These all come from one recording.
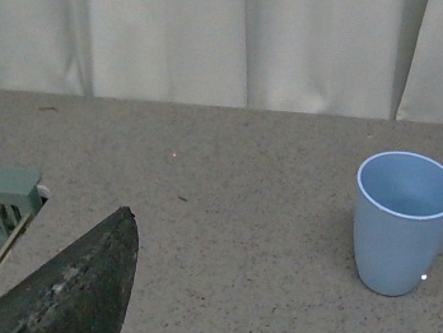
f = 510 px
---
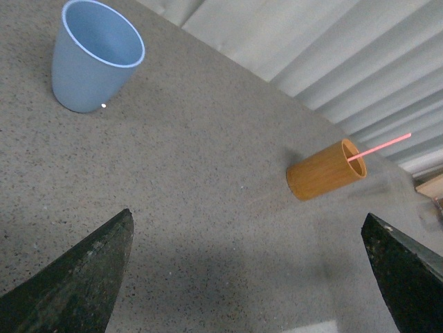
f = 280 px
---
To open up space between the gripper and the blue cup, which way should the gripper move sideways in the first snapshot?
left
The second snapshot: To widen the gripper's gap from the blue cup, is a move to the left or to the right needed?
right
